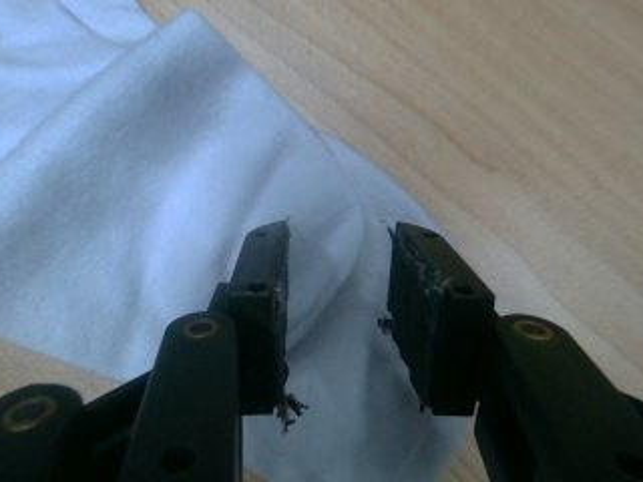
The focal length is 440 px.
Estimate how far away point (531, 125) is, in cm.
13.9
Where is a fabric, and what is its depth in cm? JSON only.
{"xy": [91, 147], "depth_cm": 10.3}
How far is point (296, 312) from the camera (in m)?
0.104
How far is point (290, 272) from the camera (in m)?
0.106
